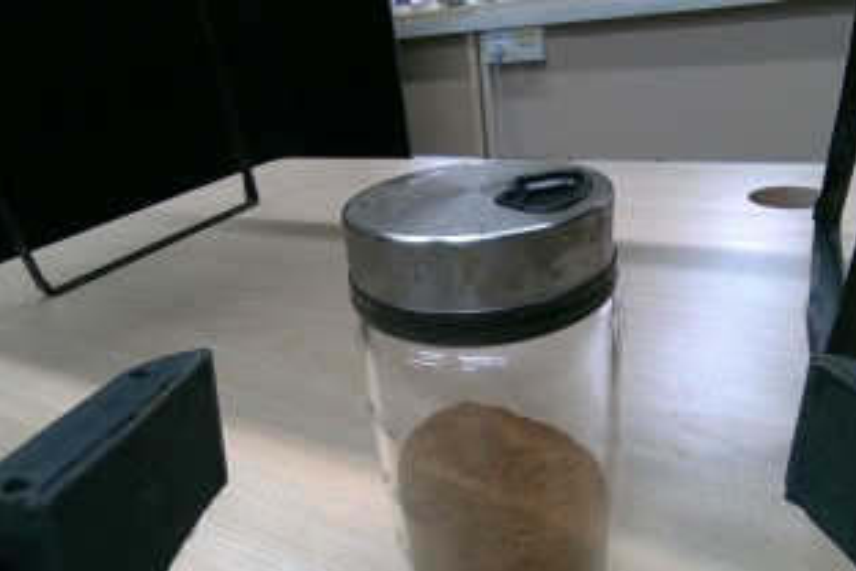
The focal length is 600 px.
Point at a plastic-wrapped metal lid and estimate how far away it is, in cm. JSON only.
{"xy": [481, 251], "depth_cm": 10.0}
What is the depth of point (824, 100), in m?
1.345
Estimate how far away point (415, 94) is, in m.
1.864
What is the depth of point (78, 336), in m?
0.343
